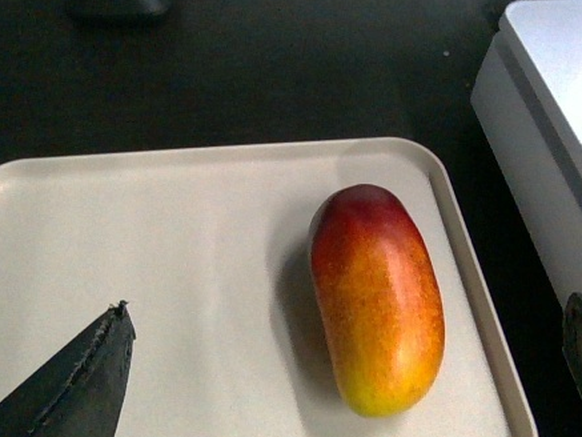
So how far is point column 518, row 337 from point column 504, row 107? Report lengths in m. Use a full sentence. A straight line from point column 518, row 337 to point column 504, row 107 would be 0.134 m long.
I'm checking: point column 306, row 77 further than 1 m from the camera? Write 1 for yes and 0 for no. 0
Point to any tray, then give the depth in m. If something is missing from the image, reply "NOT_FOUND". column 127, row 247, 0.325 m
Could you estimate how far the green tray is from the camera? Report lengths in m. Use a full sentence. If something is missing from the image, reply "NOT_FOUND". NOT_FOUND
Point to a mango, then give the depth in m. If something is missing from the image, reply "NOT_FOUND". column 377, row 301, 0.238 m
